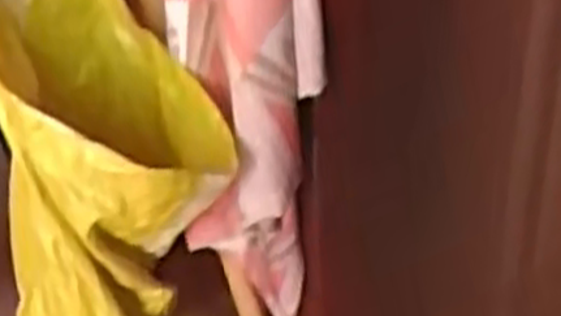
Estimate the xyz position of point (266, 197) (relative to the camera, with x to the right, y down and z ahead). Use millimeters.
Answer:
(-18, 49, 1284)

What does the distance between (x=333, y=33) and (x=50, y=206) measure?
37.0 cm

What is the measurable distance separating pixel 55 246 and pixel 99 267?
0.06m

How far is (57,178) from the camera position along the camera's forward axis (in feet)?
3.51

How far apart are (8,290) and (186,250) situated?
0.986ft

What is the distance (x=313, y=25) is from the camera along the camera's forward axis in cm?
115.0

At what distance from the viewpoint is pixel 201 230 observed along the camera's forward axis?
1.32m

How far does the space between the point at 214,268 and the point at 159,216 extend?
1.007 ft

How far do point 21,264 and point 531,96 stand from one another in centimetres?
68.1

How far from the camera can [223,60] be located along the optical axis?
1201mm

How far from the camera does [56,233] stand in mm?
1187

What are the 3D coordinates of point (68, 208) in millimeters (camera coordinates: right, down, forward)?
(-225, 54, 1094)

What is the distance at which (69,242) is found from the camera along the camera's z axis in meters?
1.18

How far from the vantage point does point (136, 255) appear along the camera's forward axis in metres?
1.25

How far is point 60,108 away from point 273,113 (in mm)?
256

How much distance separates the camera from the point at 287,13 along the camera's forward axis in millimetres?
1128

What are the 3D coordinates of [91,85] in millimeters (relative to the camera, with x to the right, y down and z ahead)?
(-224, -86, 1236)

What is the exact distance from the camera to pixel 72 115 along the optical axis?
124.8cm
